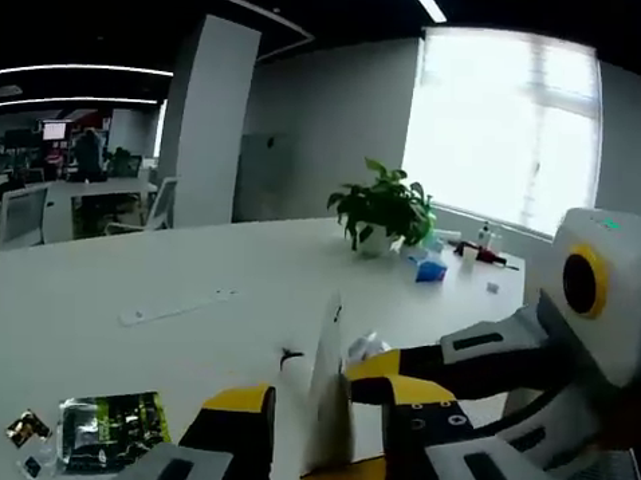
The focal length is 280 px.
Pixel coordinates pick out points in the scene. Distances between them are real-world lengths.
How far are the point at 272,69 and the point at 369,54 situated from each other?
5.455 feet

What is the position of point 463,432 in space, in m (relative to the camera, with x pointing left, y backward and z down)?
(-0.039, -0.058, 0.053)

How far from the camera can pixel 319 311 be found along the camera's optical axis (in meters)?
0.607

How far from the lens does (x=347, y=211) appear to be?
42.66 inches

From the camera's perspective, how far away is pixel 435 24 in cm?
210.8

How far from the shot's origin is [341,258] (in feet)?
3.253

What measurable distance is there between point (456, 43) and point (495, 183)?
4.750ft

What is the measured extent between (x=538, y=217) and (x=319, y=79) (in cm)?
283.4

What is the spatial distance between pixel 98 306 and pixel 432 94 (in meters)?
2.864

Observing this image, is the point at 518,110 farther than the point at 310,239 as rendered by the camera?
Yes

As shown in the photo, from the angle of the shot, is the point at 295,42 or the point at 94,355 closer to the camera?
the point at 94,355

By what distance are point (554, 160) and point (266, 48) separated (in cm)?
399.7

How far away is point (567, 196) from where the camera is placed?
5.364ft

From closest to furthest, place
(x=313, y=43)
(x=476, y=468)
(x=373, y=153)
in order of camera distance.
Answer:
1. (x=476, y=468)
2. (x=373, y=153)
3. (x=313, y=43)

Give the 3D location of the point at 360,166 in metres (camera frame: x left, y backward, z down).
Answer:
(-0.408, -2.878, -0.761)

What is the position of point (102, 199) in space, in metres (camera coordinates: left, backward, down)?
(2.603, -2.644, -0.511)

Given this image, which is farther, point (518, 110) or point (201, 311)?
point (518, 110)

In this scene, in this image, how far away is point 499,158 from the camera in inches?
79.13

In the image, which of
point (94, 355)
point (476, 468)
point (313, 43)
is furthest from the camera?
point (313, 43)

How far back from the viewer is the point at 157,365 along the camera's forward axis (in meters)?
0.351

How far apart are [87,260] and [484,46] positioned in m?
3.160

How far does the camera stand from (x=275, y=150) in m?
3.639

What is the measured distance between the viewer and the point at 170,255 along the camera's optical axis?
77.3cm
